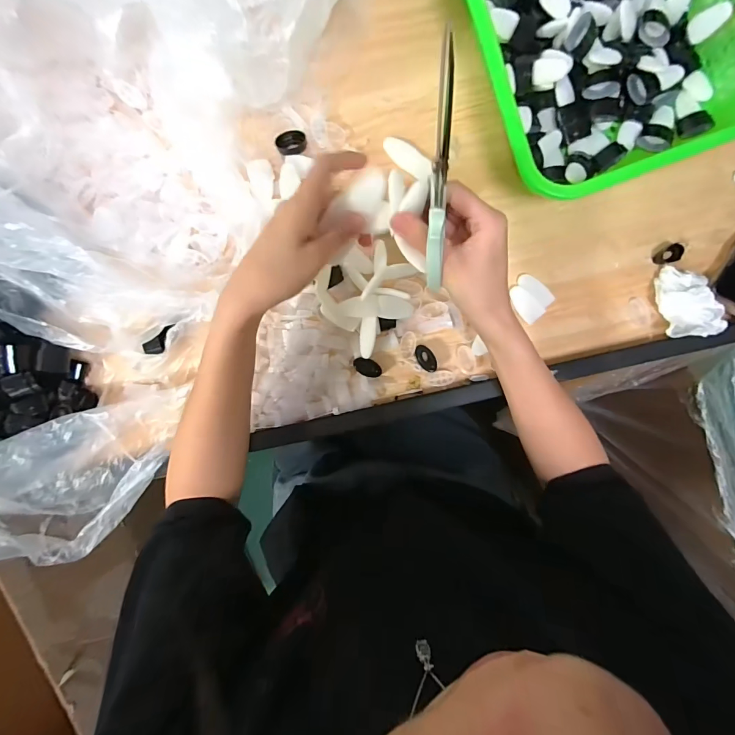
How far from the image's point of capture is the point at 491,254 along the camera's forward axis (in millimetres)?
297

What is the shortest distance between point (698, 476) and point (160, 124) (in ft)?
2.731

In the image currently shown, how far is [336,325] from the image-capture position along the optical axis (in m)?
0.425

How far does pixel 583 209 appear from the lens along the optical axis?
44.1 centimetres

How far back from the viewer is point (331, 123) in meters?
0.427

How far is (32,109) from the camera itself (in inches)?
14.30

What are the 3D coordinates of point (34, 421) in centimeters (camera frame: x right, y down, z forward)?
(-35.9, 5.8, 40.8)

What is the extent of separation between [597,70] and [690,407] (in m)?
0.443

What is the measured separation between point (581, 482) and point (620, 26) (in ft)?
1.510

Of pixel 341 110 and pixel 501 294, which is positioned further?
pixel 341 110

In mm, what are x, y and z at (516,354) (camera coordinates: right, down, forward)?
(130, -11, 330)

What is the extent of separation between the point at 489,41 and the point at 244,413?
16.54 inches

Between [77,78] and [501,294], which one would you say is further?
[77,78]

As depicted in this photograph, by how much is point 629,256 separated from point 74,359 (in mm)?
641

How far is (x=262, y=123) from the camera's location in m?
0.426

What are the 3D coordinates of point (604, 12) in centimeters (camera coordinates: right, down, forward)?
(24.1, -36.1, 38.4)

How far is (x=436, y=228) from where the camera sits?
0.273 meters

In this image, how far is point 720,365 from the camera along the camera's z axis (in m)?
0.521

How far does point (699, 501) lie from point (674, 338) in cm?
30.9

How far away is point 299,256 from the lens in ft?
0.937

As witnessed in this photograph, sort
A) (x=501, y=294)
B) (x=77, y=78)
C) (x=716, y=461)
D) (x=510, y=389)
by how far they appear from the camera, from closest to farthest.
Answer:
(x=501, y=294) < (x=510, y=389) < (x=77, y=78) < (x=716, y=461)

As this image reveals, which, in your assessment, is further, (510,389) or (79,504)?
(79,504)

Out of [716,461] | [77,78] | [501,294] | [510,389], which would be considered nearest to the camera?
[501,294]
